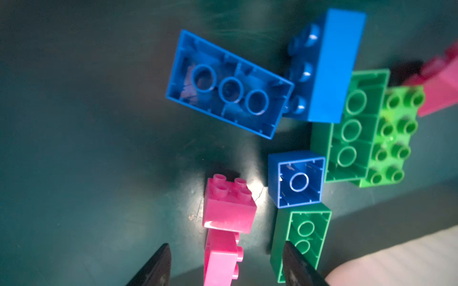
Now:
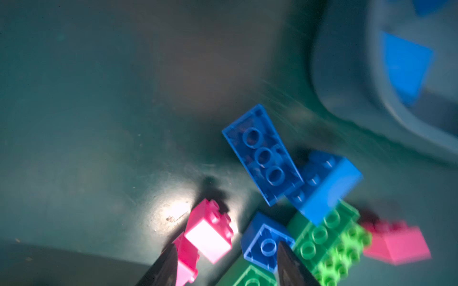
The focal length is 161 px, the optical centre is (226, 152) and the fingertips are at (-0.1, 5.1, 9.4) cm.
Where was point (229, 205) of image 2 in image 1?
[237, 168]
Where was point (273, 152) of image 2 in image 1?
[240, 77]
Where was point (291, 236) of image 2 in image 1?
[318, 155]
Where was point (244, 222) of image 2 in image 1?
[264, 173]
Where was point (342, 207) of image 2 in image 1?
[364, 80]
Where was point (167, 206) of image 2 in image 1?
[182, 207]
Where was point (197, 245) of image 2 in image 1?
[223, 226]
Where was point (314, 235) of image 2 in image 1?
[344, 135]
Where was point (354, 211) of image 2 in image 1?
[384, 73]
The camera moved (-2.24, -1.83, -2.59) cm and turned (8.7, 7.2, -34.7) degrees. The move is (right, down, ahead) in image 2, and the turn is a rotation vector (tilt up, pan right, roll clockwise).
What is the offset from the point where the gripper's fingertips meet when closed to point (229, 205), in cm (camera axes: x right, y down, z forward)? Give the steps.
Match in image 1: (237, 168)
Lens distortion: small
Without the rotation = (237, 168) rotated by (-8.7, -7.2, 34.7) degrees = (199, 189)
Parallax in x = 199 - 229 = -30 px
Pixels from centre = 199 - 226 = -27 px
Depth = (focal length · move right - pixels from centre · move ahead) / parallax = (161 · (-2.24) - (-27) · (-2.59)) / (-30) = (-360.64 - 69.93) / (-30) = -430.57 / (-30) = 14.4 cm
Right of the camera ≈ 0.2 cm
Down from the camera ≈ 4.4 cm
Offset = (right, down, depth) - fingertips = (0.2, 4.4, 14.4) - (-0.1, 5.1, 9.4) = (0.3, -0.7, 5.0) cm
Is that point where the fingertips would close? no
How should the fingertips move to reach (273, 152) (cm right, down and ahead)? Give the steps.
Match in image 1: (240, 77)
Lens distortion: small
Without the rotation = (240, 77) rotated by (-8.7, -7.2, 34.7) degrees = (251, 118)
Parallax in y = 118 - 152 = -34 px
Pixels from centre = 118 - 152 = -34 px
Depth = (focal length · move down - pixels from centre · move ahead) / parallax = (161 · (-1.83) - (-34) · (-2.59)) / (-34) = (-294.63 - 88.06) / (-34) = -382.69 / (-34) = 11.3 cm
Right of the camera = (x - centre x) · depth / focal length = (273 - 226) · 11.3 / 161 = 3.3 cm
Down from the camera = (y - centre y) · depth / focal length = (152 - 152) · 11.3 / 161 = 0.0 cm
Offset = (right, down, depth) - fingertips = (3.3, 0.0, 11.3) - (-0.1, 5.1, 9.4) = (3.4, -5.1, 1.9) cm
Is that point where the fingertips would close? no
